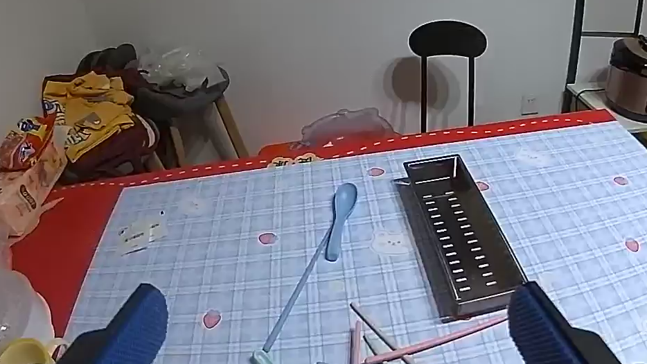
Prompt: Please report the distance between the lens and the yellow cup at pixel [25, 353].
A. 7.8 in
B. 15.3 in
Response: B

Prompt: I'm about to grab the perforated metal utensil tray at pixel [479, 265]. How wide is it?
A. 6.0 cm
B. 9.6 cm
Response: B

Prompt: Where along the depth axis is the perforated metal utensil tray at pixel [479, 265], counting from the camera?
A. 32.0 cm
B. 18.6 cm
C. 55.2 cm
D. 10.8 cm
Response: C

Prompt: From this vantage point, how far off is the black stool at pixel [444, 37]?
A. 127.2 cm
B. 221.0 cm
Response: A

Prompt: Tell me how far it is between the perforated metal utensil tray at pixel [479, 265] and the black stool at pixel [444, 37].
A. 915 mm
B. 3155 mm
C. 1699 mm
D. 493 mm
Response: A

